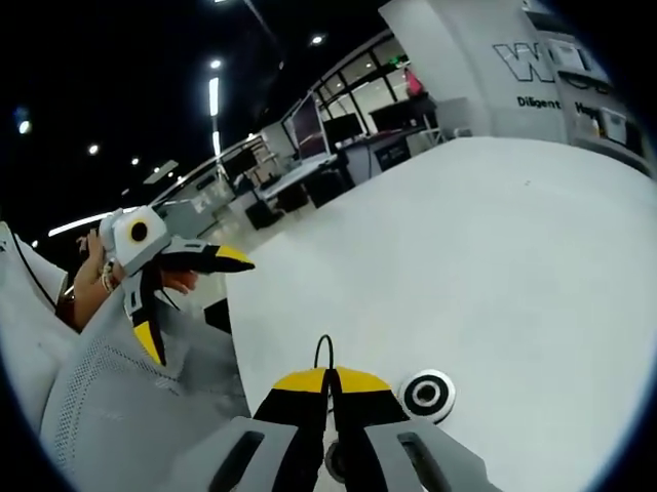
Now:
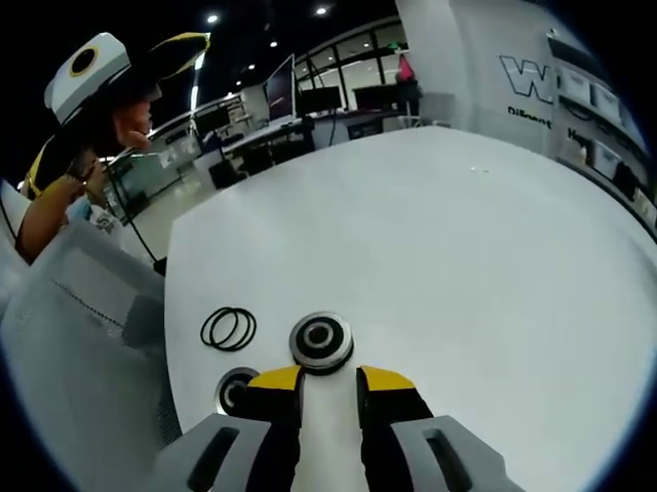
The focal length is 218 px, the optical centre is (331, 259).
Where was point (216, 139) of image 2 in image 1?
[246, 181]
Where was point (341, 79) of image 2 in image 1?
[354, 104]
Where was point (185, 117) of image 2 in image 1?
[211, 162]
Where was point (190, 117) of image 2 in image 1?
[216, 162]
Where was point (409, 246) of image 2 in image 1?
[483, 285]
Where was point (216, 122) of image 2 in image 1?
[243, 165]
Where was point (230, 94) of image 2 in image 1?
[251, 135]
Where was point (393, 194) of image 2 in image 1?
[453, 228]
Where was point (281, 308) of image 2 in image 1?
[375, 368]
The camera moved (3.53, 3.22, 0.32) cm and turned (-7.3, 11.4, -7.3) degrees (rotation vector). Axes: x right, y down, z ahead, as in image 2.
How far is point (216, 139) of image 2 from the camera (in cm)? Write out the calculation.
In image 1: (246, 181)
Lens distortion: too large to triangulate
Depth ≈ 285.4 cm
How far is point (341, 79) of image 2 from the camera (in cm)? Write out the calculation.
In image 1: (354, 104)
Lens distortion: too large to triangulate
Depth ≈ 304.1 cm
